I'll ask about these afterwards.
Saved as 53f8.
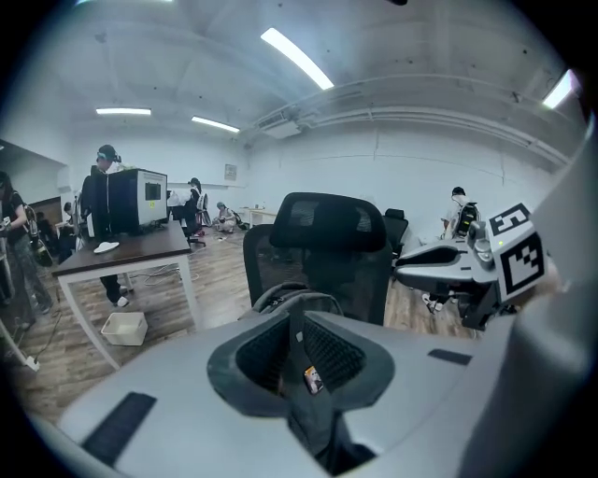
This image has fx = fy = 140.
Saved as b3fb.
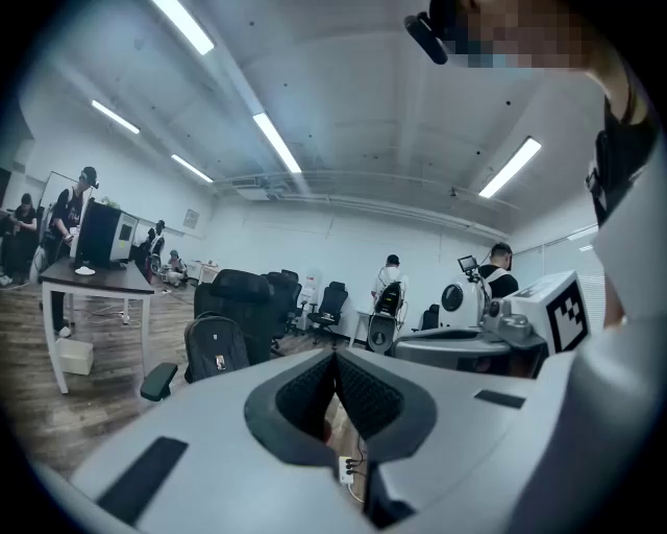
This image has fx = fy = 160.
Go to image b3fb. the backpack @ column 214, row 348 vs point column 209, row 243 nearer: The backpack @ column 214, row 348
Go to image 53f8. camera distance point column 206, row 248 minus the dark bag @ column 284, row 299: 231.0 centimeters
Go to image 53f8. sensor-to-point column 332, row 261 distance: 44.1 centimeters
